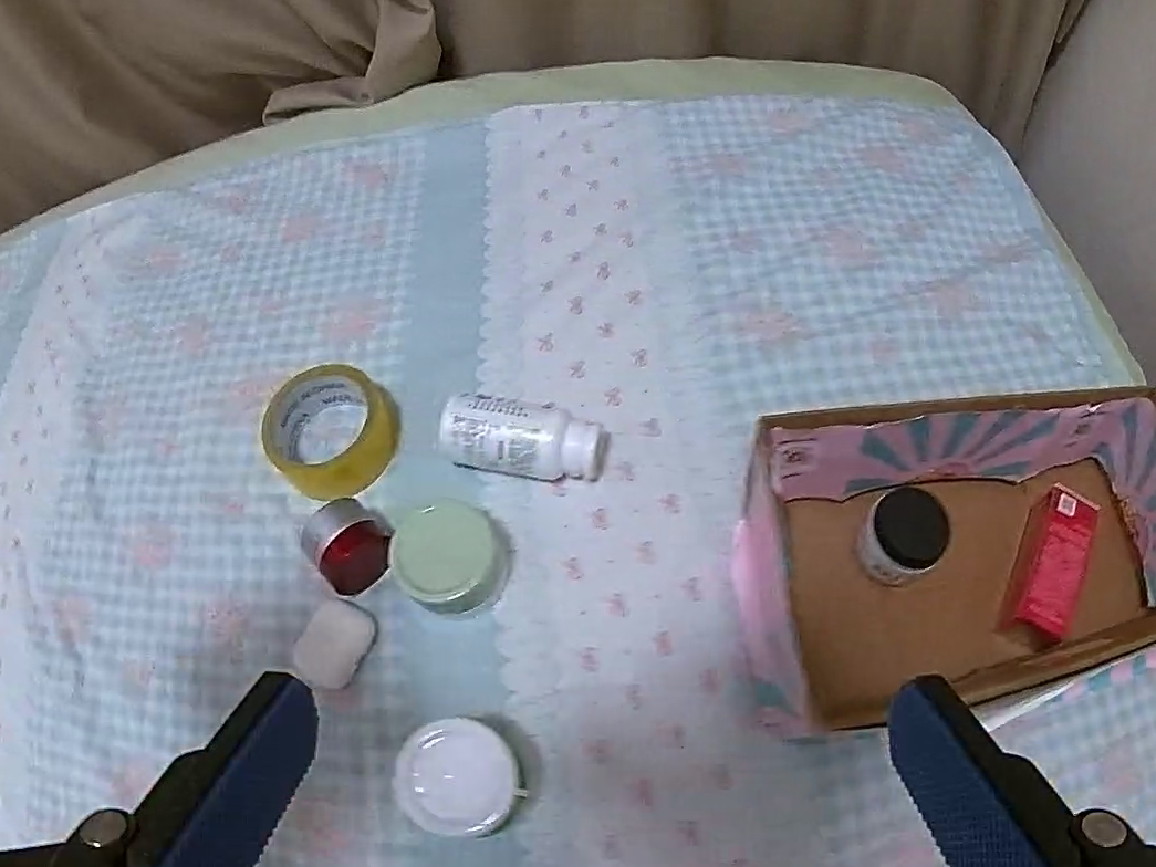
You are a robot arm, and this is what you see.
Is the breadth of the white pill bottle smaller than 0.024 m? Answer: no
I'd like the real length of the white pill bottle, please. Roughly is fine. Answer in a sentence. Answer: The estimate for the length of the white pill bottle is 0.11 m.
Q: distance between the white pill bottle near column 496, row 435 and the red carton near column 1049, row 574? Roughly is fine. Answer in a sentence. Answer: The red carton near column 1049, row 574 lies at a distance from the white pill bottle near column 496, row 435 of about 0.38 m.
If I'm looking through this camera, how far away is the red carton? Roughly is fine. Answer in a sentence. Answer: The estimated depth of the red carton from the camera is 0.36 m.
